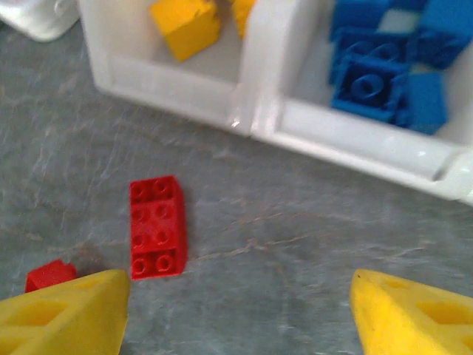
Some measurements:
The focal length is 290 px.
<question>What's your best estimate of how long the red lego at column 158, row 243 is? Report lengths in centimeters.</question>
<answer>6.1</answer>
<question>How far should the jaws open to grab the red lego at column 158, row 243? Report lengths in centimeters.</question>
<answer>3.4</answer>
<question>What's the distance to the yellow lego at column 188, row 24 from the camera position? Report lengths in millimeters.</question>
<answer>206</answer>
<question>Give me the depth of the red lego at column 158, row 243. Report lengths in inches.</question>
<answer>7.1</answer>
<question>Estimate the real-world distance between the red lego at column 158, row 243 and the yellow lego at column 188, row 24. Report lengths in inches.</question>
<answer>6.1</answer>
